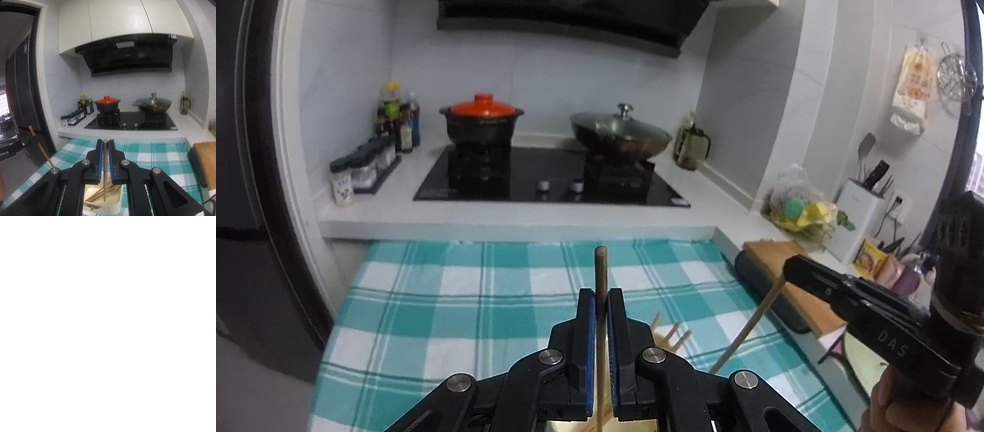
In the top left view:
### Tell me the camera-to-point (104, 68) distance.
~40.2 in

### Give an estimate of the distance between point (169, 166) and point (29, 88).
~47.5 in

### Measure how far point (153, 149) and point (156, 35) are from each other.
~31.8 in

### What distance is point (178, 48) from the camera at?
~31.1 in

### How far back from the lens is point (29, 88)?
~28.9 in

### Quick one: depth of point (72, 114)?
~36.4 in

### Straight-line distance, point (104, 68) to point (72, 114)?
~22.3 in

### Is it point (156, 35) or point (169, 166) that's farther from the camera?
point (156, 35)

